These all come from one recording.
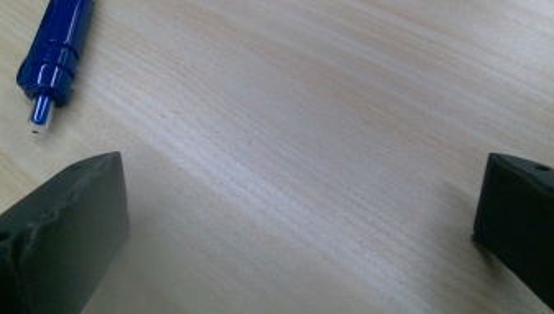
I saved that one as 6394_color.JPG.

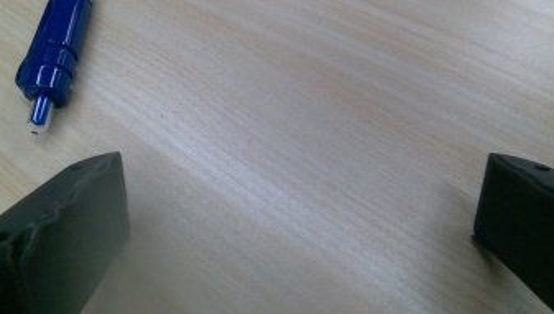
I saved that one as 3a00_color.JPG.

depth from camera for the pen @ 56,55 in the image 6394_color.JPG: 11.1 centimetres
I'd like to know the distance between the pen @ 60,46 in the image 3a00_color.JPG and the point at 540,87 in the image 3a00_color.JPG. 16.3 centimetres
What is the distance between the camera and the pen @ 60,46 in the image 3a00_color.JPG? 11.3 centimetres
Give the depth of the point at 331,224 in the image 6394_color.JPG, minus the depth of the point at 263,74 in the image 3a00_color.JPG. -2.1 centimetres
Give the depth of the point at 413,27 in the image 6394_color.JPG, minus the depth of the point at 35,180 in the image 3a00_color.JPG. 2.9 centimetres
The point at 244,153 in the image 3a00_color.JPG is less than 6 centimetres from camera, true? No
